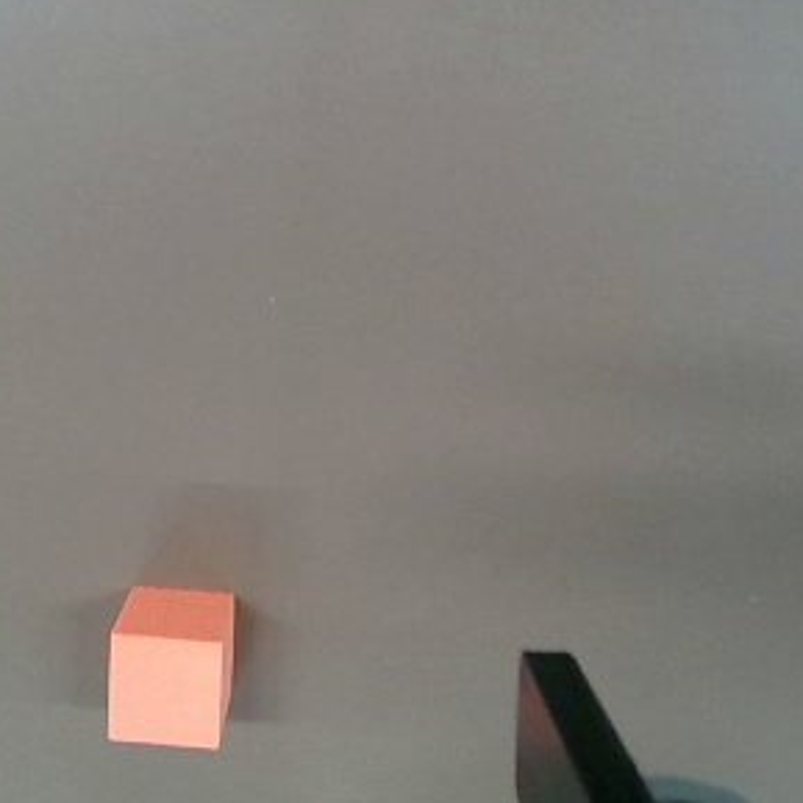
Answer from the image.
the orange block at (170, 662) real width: 3 in
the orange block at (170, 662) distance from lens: 23 in
